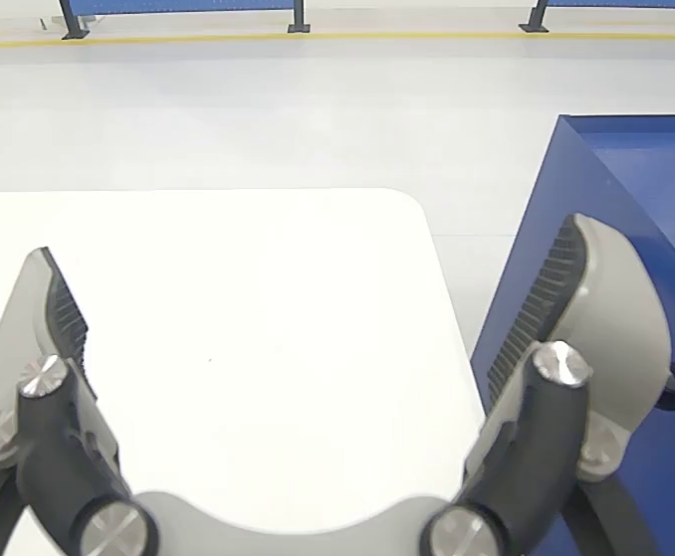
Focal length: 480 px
How much distance separates the camera from pixel (516, 163)? Answer in inches. Tell me briefly.

75.4 inches, roughly.

Give me the range from the camera to pixel (192, 486). Answer in inches. Tell me briefly.

The camera is 13.7 inches from pixel (192, 486).

depth from camera for pixel (322, 424)
Answer in inches. Tell me briefly.

Its depth is about 15.3 inches.

Which of these is closer to the viewer: pixel (375, 302) or pixel (204, 90)? Tell me briefly.

That would be pixel (375, 302).

Give me the depth of pixel (390, 29). Answer in inches. Tell me briefly.

Approximately 117.0 inches.

